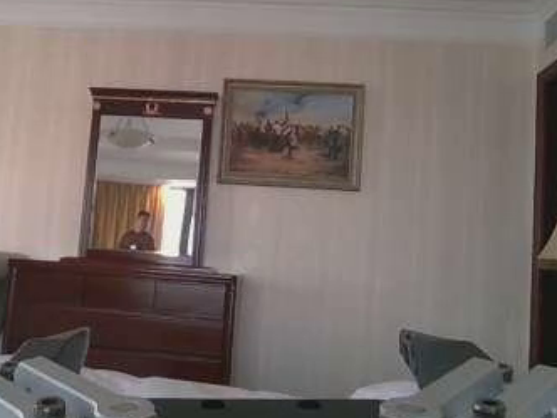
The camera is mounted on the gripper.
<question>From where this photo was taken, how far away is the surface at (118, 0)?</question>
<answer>around 3.87 metres</answer>
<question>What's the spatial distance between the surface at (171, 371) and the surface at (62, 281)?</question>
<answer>around 0.72 metres</answer>
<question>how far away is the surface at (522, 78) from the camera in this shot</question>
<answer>around 3.85 metres</answer>
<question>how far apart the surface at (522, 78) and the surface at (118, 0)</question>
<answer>around 2.40 metres</answer>
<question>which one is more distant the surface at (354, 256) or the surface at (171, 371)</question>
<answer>the surface at (354, 256)</answer>
